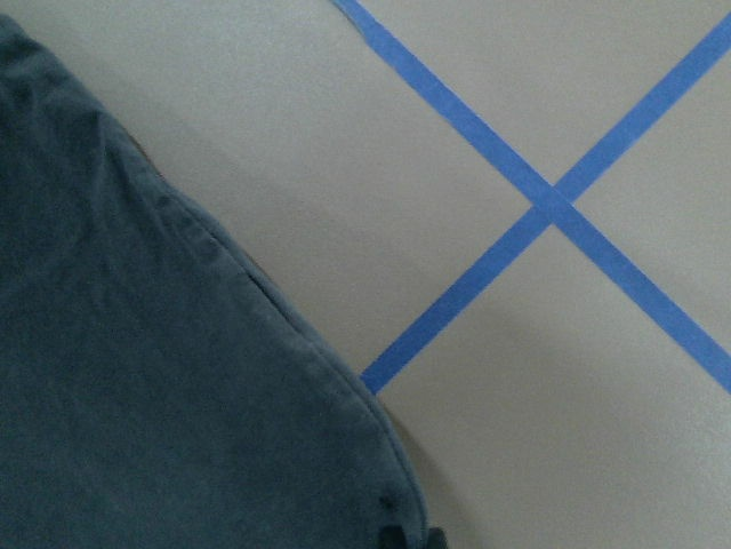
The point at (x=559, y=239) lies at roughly 207 millimeters from the camera.
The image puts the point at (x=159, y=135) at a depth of 231 millimeters.
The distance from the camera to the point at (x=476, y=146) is 213 millimeters.
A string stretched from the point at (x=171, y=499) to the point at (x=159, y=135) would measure 152 millimeters.
